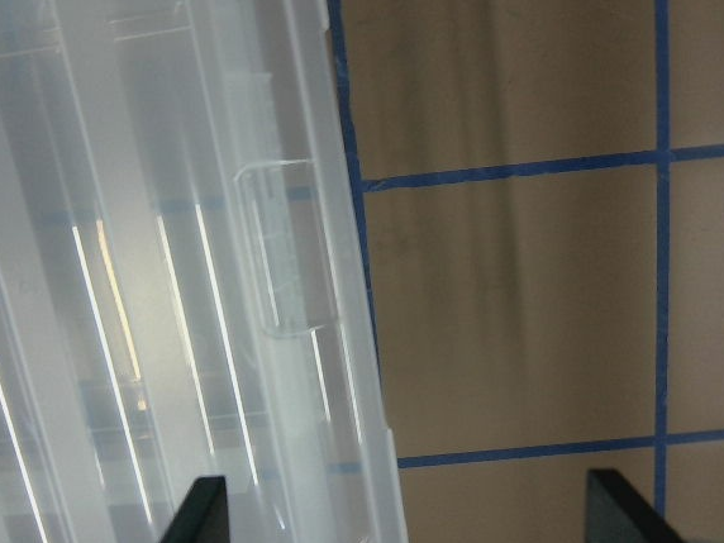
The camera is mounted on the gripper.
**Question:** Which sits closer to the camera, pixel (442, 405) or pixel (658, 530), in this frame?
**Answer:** pixel (658, 530)

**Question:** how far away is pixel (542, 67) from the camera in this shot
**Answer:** 441 millimeters

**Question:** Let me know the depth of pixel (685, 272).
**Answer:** 474 millimeters

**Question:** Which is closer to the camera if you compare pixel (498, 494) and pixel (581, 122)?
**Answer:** pixel (581, 122)

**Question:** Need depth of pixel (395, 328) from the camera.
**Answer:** 483 millimeters

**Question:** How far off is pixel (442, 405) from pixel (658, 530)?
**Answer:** 389 millimeters

